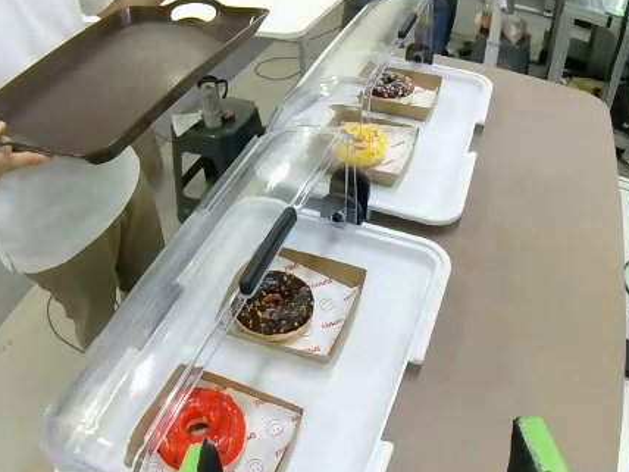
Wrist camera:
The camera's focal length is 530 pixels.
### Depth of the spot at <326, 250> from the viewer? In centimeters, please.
66.9

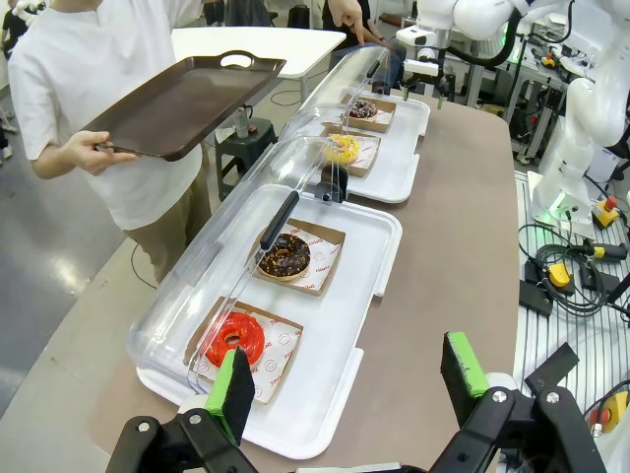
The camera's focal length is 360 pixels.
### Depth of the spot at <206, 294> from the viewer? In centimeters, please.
38.8

